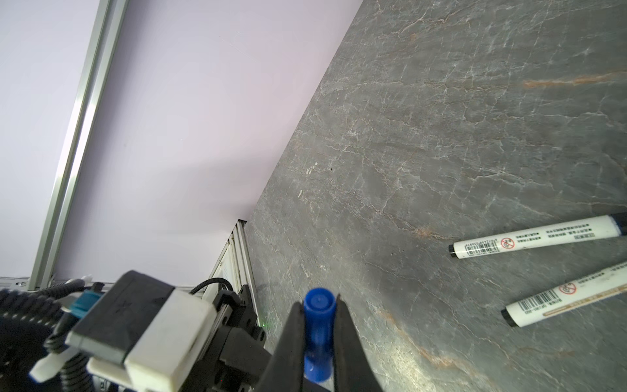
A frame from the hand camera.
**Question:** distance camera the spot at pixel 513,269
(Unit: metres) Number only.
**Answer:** 0.185

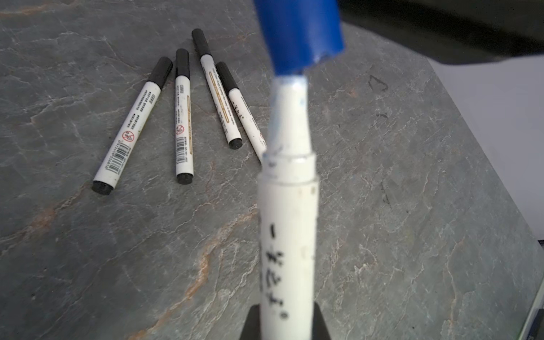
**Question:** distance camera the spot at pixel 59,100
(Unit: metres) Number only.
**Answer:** 0.205

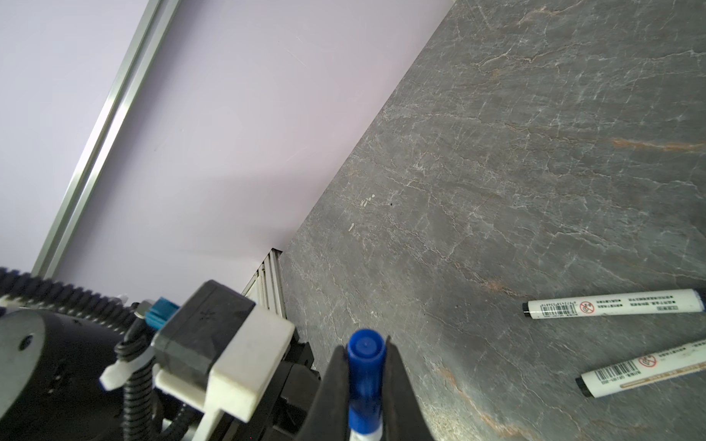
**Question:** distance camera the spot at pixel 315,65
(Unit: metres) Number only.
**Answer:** 0.507

